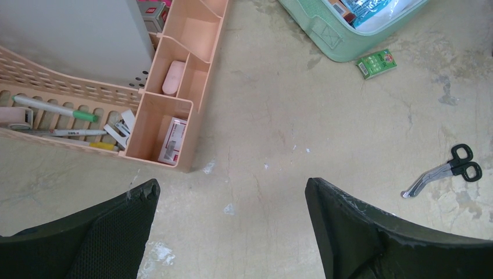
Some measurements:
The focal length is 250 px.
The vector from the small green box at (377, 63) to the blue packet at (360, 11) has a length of 9.1 cm.
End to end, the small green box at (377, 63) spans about 6.0 cm.
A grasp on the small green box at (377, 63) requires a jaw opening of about 3.6 cm.
